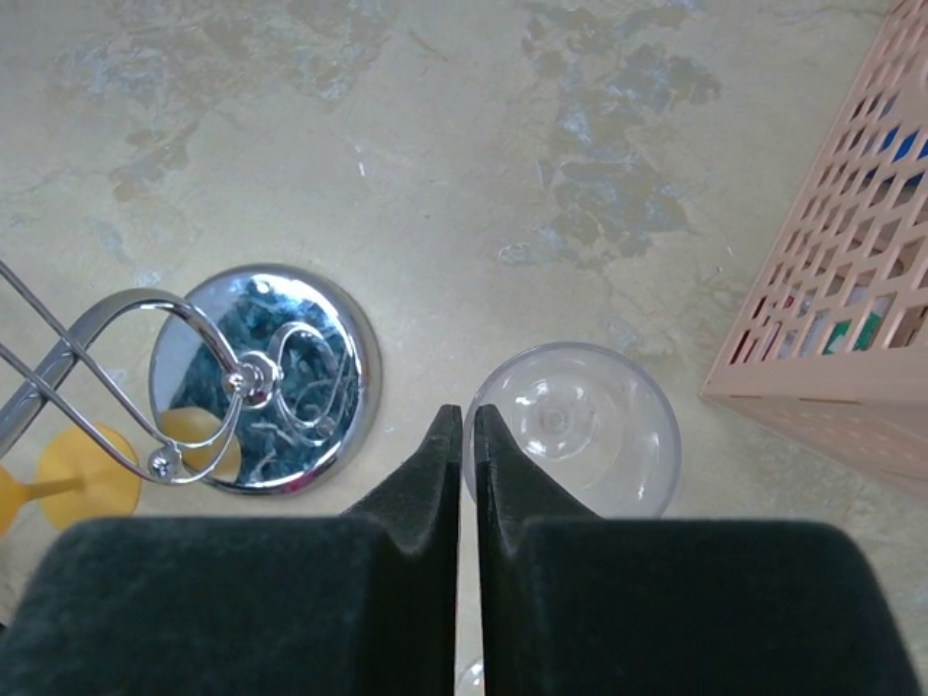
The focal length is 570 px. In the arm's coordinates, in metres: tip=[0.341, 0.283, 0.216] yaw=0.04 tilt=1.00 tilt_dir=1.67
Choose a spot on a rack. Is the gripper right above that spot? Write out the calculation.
Rack: pixel (263, 377)
Going straight down, the gripper lands at: (505, 414)
Gap right in the image ≈ -0.142 m
Gap up in the image ≈ 0.023 m
Image right, in the arm's axes = (cos(yaw), sin(yaw)) = (cos(0.04), sin(0.04)) = (0.999, 0.040)
Image up, in the arm's axes = (-sin(yaw), cos(yaw)) = (-0.040, 0.999)
Move = gap right × image right + gap up × image up = -0.142 × (0.999, 0.040) + 0.023 × (-0.040, 0.999) = (-0.143, 0.017) m
Goal = tip + move = (0.341, 0.283) + (-0.143, 0.017) = (0.198, 0.300) m
Length of the move = √((-0.143)² + 0.017²) = 0.144 m
Lined up (within 0.02 m)? 0.144 ≥ 0.02, so no
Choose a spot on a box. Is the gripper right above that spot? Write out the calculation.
Box: pixel (856, 261)
Going straight down, the gripper lands at: (505, 414)
Gap right in the image ≈ 0.143 m
Gap up in the image ≈ 0.059 m
Image right, in the arm's axes = (cos(yaw), sin(yaw)) = (cos(0.04), sin(0.04)) = (0.999, 0.040)
Image up, in the arm's axes = (-sin(yaw), cos(yaw)) = (-0.040, 0.999)
Move = gap right × image right + gap up × image up = 0.143 × (0.999, 0.040) + 0.059 × (-0.040, 0.999) = (0.140, 0.065) m
Goal = tip + move = (0.341, 0.283) + (0.140, 0.065) = (0.481, 0.348) m
Length of the move = √(0.140² + 0.065²) = 0.154 m
Lined up (within 0.02 m)? 0.154 ≥ 0.02, so no
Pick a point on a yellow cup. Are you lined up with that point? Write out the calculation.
Yellow cup: pixel (65, 480)
Going straight down, the gripper lands at: (505, 414)
Gap right in the image ≈ -0.277 m
Gap up in the image ≈ -0.041 m
Image right, in the arm's axes = (cos(yaw), sin(yaw)) = (cos(0.04), sin(0.04)) = (0.999, 0.040)
Image up, in the arm's axes = (-sin(yaw), cos(yaw)) = (-0.040, 0.999)
Move = gap right × image right + gap up × image up = -0.277 × (0.999, 0.040) + (-0.041) × (-0.040, 0.999) = (-0.275, -0.052) m
Goal = tip + move = (0.341, 0.283) + (-0.275, -0.052) = (0.066, 0.231) m
Length of the move = √((-0.275)² + (-0.052)²) = 0.280 m
Lined up (within 0.02 m)? 0.280 ≥ 0.02, so no
